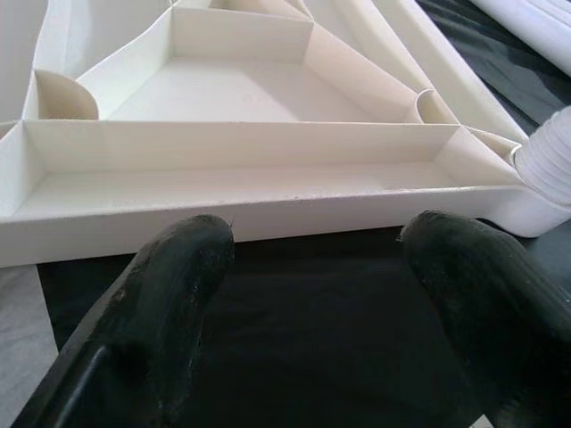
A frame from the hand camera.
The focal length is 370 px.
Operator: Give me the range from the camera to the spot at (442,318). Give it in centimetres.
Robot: About 8.3 centimetres from the camera.
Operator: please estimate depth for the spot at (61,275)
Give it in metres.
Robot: Roughly 0.156 metres.
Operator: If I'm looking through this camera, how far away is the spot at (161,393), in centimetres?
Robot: 6.2 centimetres.
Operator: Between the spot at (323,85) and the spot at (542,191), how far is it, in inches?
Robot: About 6.8 inches.
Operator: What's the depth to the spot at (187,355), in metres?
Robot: 0.071 metres from the camera.
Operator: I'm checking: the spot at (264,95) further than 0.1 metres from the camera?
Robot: yes
